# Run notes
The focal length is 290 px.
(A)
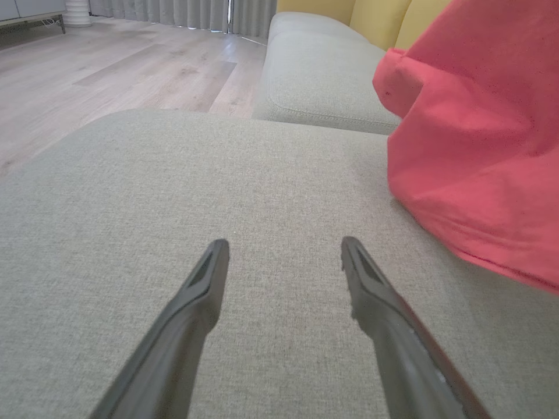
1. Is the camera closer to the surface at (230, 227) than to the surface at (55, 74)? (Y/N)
Y
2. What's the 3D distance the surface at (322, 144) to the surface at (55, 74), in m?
About 1.859m
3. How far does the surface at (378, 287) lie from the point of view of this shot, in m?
About 0.080m
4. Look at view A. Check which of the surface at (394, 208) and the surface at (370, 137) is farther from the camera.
The surface at (370, 137)
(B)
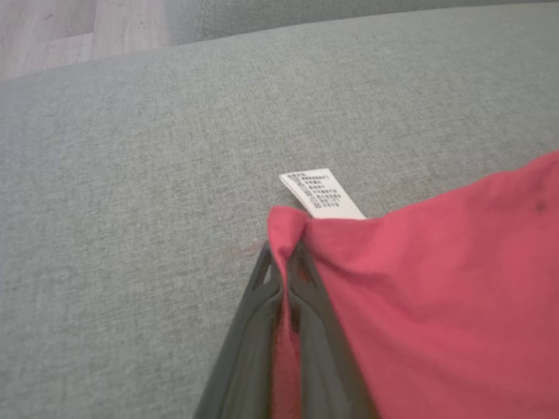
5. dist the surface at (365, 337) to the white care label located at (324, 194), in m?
About 0.057m
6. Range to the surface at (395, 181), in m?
About 0.123m
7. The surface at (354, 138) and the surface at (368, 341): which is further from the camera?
The surface at (354, 138)
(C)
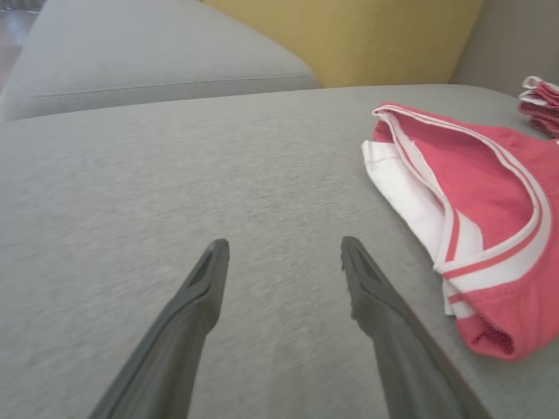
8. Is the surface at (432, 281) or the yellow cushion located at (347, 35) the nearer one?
The surface at (432, 281)
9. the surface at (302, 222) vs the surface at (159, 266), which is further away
The surface at (302, 222)
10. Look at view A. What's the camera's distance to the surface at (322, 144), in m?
About 0.368m
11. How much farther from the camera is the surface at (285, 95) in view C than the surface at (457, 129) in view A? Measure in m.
0.158m
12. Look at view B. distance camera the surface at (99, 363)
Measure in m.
About 0.092m
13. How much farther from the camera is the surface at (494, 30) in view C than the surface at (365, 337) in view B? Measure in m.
0.509m
